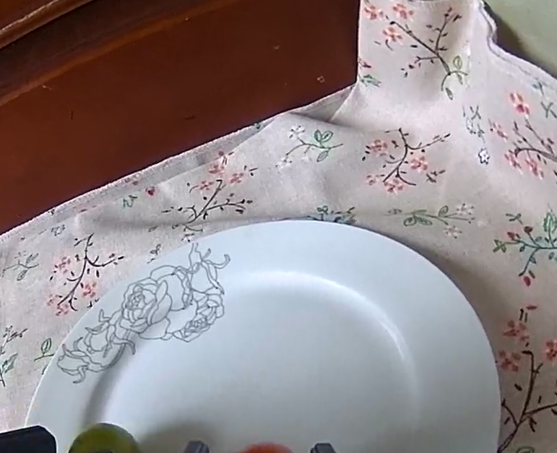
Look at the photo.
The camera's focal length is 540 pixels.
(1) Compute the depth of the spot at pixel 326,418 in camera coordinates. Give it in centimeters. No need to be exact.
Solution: It's 20 cm away.
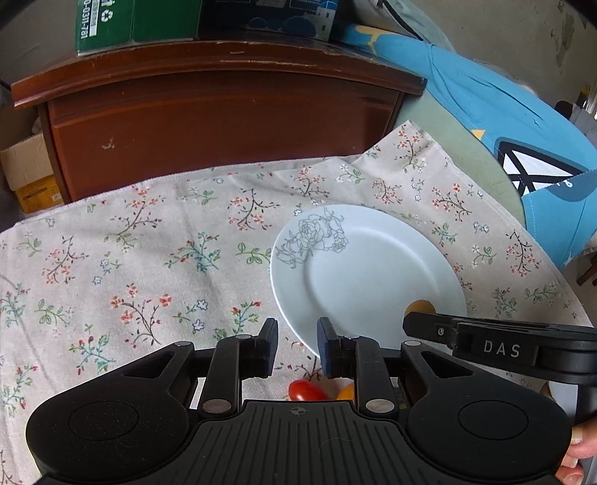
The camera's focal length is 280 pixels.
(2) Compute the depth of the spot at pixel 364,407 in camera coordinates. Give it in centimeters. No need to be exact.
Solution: It's 6 cm away.
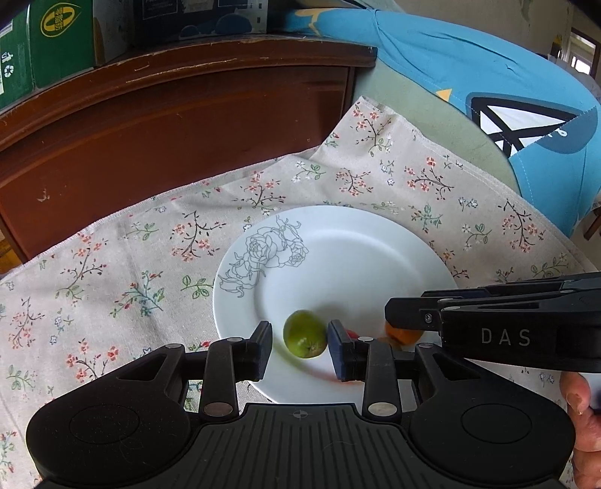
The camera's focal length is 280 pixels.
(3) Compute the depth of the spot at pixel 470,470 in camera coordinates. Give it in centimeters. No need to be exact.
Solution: It's 4 cm away.
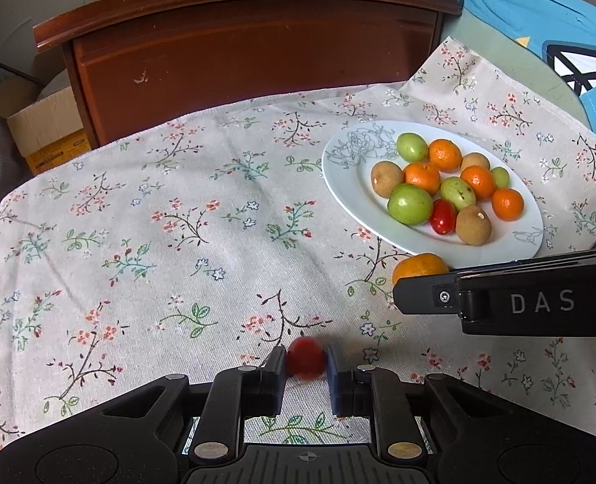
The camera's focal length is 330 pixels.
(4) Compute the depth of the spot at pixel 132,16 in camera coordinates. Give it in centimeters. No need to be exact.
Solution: It's 22 cm away.
